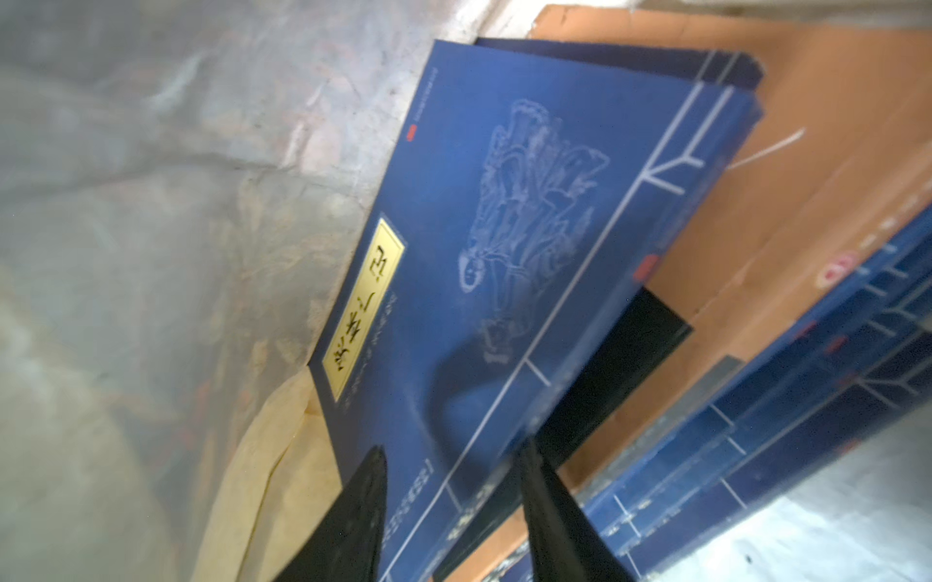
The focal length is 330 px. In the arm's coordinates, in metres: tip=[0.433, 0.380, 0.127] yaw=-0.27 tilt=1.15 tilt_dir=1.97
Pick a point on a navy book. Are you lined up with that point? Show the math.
Navy book: pixel (558, 162)
Going straight down, the gripper lands at: (479, 467)
Gap right in the picture ≈ 0.040 m
Gap up in the picture ≈ 0.079 m
Picture right, in the arm's axes = (cos(yaw), sin(yaw)) = (cos(-0.27), sin(-0.27)) = (0.964, -0.267)
Picture up, in the arm's axes = (-sin(yaw), cos(yaw)) = (0.267, 0.964)
Move = gap right * picture right + gap up * picture up = 0.040 * (0.964, -0.267) + 0.079 * (0.267, 0.964) = (0.060, 0.065) m
Target = tip + move = (0.433, 0.380) + (0.060, 0.065) = (0.493, 0.445) m
Distance to move = sqrt(0.060^2 + 0.065^2) = 0.088 m
Lined up (within 0.02 m)? 0.088 >= 0.02, so no
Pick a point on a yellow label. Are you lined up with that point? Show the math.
Yellow label: pixel (386, 247)
Going straight down, the gripper lands at: (479, 467)
Gap right in the picture ≈ -0.048 m
Gap up in the picture ≈ 0.083 m
Picture right, in the arm's axes = (cos(yaw), sin(yaw)) = (cos(-0.27), sin(-0.27)) = (0.964, -0.267)
Picture up, in the arm's axes = (-sin(yaw), cos(yaw)) = (0.267, 0.964)
Move = gap right * picture right + gap up * picture up = -0.048 * (0.964, -0.267) + 0.083 * (0.267, 0.964) = (-0.024, 0.093) m
Target = tip + move = (0.433, 0.380) + (-0.024, 0.093) = (0.409, 0.473) m
Distance to move = sqrt((-0.024)^2 + 0.093^2) = 0.096 m
Lined up (within 0.02 m)? 0.096 >= 0.02, so no
